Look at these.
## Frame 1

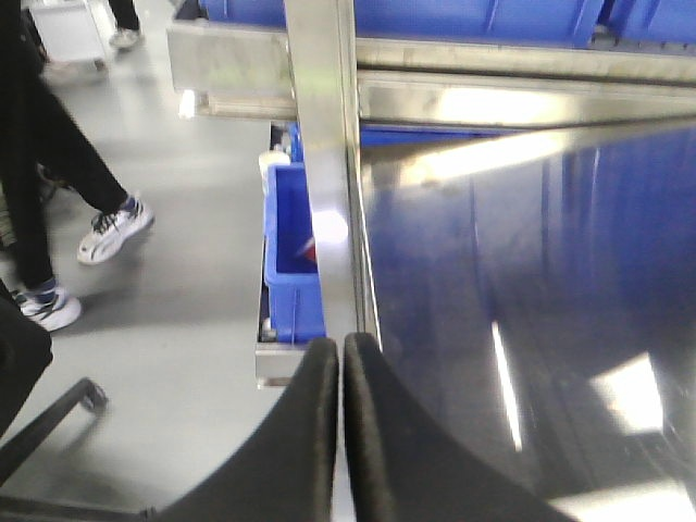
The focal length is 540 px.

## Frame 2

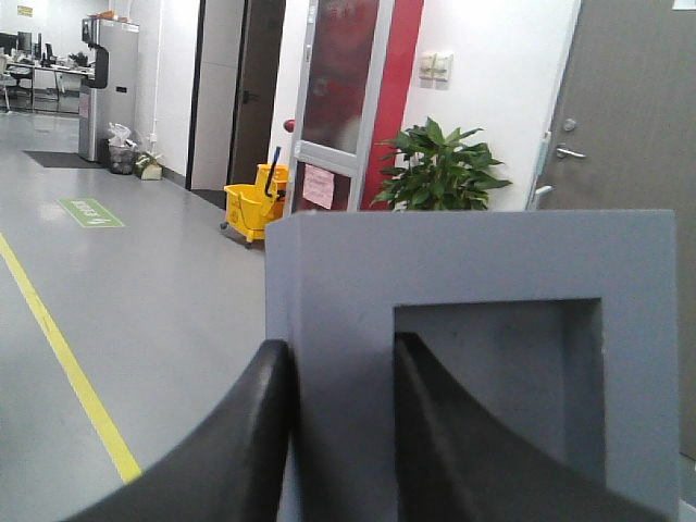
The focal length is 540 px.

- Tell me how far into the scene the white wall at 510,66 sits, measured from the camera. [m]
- 2.44 m
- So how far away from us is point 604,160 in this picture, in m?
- 2.16 m
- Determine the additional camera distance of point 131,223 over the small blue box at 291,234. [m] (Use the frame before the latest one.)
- 0.81 m
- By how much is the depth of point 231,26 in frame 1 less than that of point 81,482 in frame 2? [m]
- 0.85 m
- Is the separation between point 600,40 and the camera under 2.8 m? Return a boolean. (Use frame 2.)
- true
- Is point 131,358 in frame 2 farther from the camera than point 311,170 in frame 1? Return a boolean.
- true
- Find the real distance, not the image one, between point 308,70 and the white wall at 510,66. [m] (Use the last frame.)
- 1.27 m
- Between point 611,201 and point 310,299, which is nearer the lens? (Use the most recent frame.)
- point 310,299
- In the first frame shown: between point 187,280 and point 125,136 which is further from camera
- point 125,136
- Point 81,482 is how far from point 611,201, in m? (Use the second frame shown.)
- 2.05 m
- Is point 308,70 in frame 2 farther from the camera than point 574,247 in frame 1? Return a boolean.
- true
